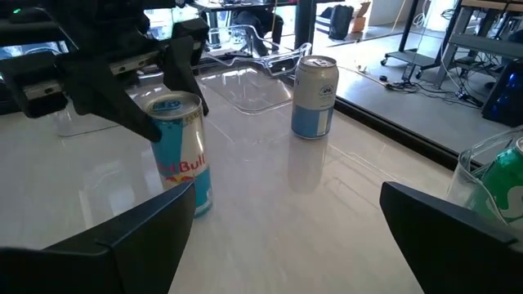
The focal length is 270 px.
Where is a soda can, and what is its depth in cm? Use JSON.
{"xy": [316, 72], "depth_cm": 38.1}
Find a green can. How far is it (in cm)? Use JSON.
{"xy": [502, 179], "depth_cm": 21.2}
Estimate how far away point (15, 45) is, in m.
0.918
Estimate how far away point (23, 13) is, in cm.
94.2
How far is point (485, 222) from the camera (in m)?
0.069
